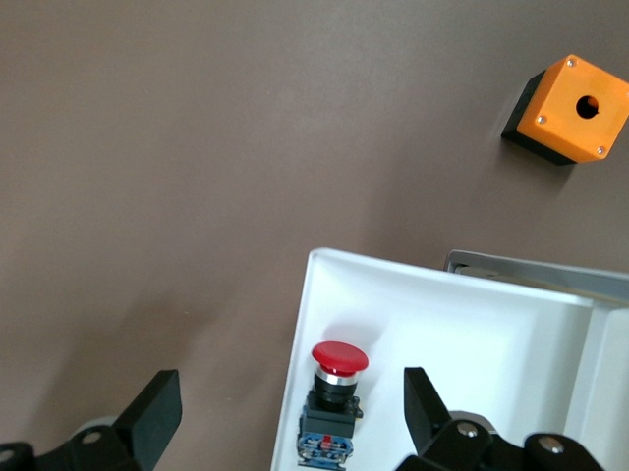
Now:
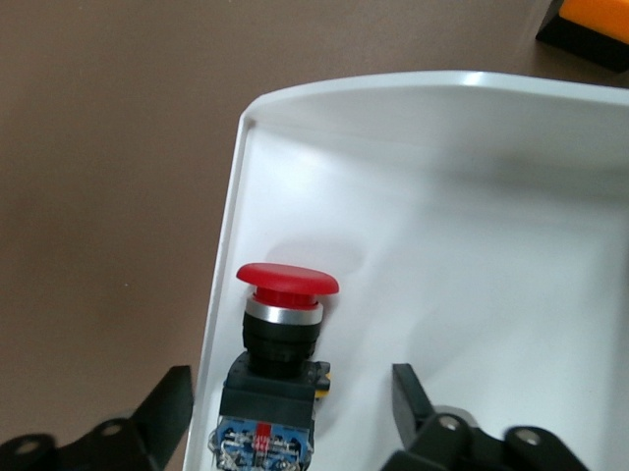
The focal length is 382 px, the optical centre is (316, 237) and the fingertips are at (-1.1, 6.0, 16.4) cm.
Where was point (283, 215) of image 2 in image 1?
[332, 311]
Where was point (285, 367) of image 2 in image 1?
[337, 405]
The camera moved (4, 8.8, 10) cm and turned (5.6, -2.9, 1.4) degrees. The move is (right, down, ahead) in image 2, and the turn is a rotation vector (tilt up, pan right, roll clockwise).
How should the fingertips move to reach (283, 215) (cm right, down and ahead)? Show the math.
In image 1: (332, 311)
Lens distortion: small
Corrected for the turn = (332, 311) rotated by (-5.6, 2.9, -1.4) degrees = (354, 350)
Parallax in y = 350 - 215 = 135 px
Pixels from centre = 350 - 237 = 113 px
Depth = (focal length · move down - pixels from centre · move ahead) / parallax = (382 · 8.8 - 113 · 10) / 135 = (3361.6 - 1130) / 135 = 2231.6 / 135 = 16.5 cm
Right of the camera = (x - centre x) · depth / focal length = (283 - 316) · 16.5 / 382 = -1.4 cm
Down from the camera = (y - centre y) · depth / focal length = (215 - 237) · 16.5 / 382 = -1.0 cm
Offset = (right, down, depth) - fingertips = (-1.4, -1.0, 16.5) - (-1.1, 6.0, 16.4) = (-0.3, -7.0, 0.1) cm
If I closed now, would that point be between the fingertips? no
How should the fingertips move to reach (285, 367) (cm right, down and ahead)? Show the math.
In image 1: (337, 405)
Lens distortion: small
Corrected for the turn = (337, 405) rotated by (-5.6, 2.9, -1.4) degrees = (363, 452)
Parallax in y = 452 - 367 = 85 px
Pixels from centre = 452 - 237 = 215 px
Depth = (focal length · move down - pixels from centre · move ahead) / parallax = (382 · 8.8 - 215 · 10) / 85 = (3361.6 - 2150) / 85 = 1211.6 / 85 = 14.3 cm
Right of the camera = (x - centre x) · depth / focal length = (285 - 316) · 14.3 / 382 = -1.2 cm
Down from the camera = (y - centre y) · depth / focal length = (367 - 237) · 14.3 / 382 = 4.9 cm
Offset = (right, down, depth) - fingertips = (-1.2, 4.9, 14.3) - (-1.1, 6.0, 16.4) = (-0.1, -1.1, -2.1) cm
If I closed now, would that point be between the fingertips? maybe
